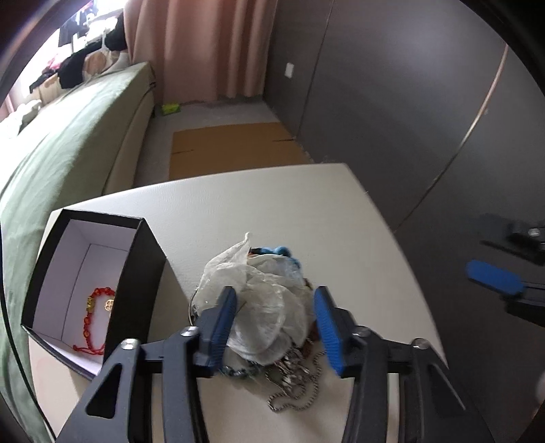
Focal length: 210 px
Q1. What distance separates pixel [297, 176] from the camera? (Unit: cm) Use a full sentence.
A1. From the lens, pixel [297, 176] is about 24.7 cm away.

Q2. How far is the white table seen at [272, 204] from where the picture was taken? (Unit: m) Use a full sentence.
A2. From the lens, the white table seen at [272, 204] is about 0.218 m away.

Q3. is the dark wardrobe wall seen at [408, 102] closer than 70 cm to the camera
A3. Yep

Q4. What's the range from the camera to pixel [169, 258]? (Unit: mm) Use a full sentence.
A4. Seen from the camera, pixel [169, 258] lies at a depth of 170 mm.

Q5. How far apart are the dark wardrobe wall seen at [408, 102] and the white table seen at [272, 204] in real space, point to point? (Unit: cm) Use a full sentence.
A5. The actual distance between the dark wardrobe wall seen at [408, 102] and the white table seen at [272, 204] is close to 53.0 cm.

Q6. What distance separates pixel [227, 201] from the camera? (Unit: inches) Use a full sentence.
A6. From where the picture was taken, pixel [227, 201] is about 8.4 in away.

